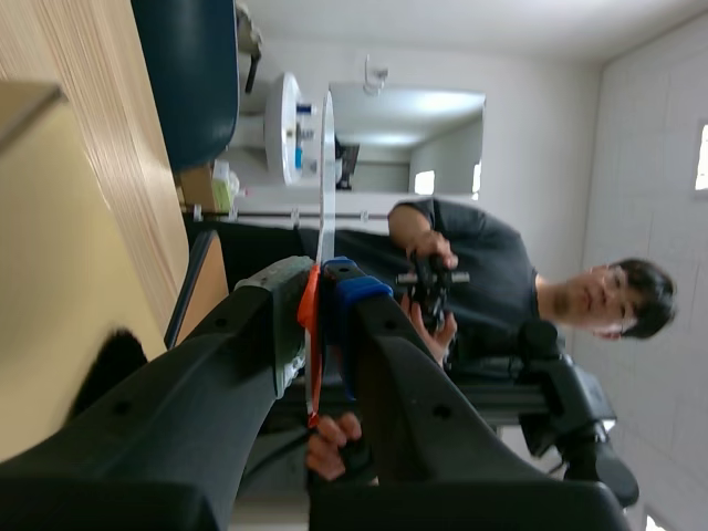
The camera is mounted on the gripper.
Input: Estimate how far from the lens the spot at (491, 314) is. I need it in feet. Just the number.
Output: 3.4
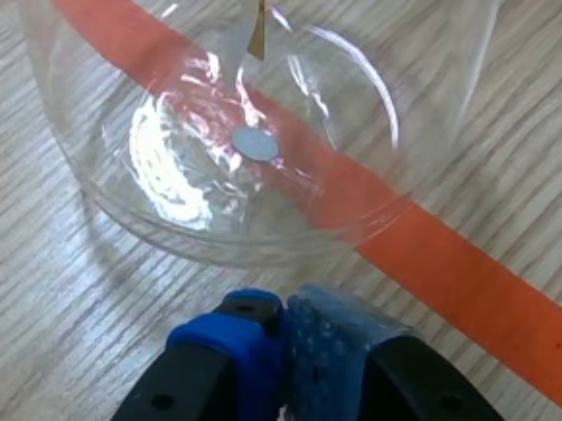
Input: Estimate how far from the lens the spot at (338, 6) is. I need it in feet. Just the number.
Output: 0.7
